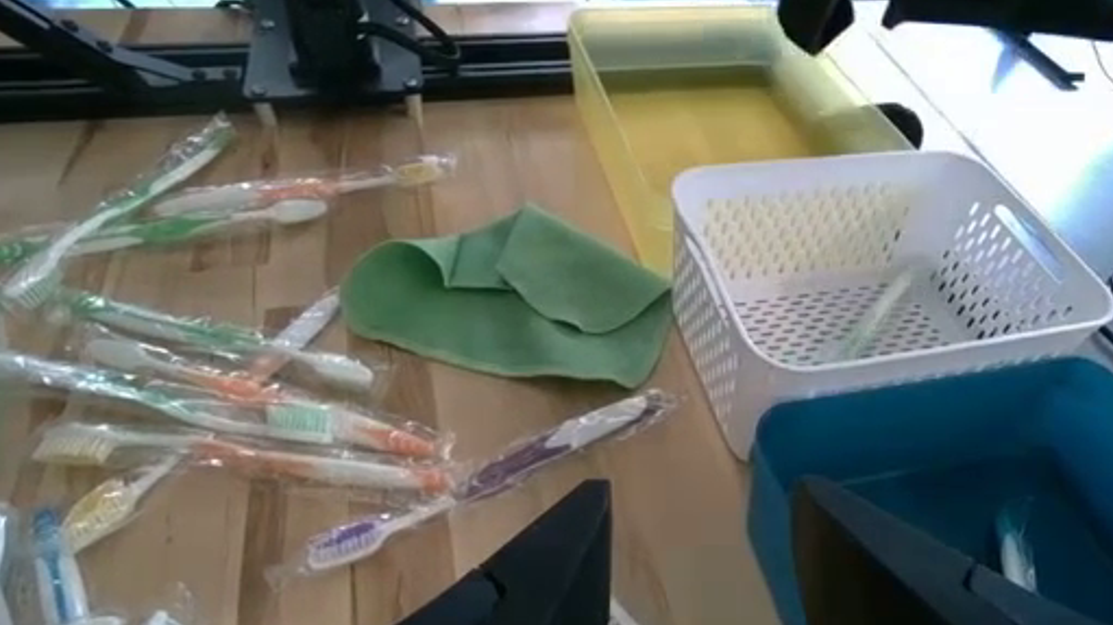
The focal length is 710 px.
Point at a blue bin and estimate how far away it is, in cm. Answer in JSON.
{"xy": [959, 447], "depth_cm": 35.8}
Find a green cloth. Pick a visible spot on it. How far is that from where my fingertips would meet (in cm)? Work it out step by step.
Where the fingertips would meet: at (714, 501), depth ≈ 10.9 cm
Green cloth: at (512, 297), depth ≈ 41.1 cm
Forward = object depth − fingertip depth = 41.1 − 10.9 = 30.2 cm
Right of the fingertips ≈ -8.7 cm
Down from the fingertips ≈ -6.7 cm
Straight-line distance = √(forward² + right² + down²) = √(30.2² + (-8.7)² + (-6.7)²) = 32.1 cm
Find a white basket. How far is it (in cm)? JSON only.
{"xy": [802, 229], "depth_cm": 42.3}
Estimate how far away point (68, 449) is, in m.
0.31
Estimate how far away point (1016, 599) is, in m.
0.07
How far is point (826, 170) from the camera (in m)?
0.40
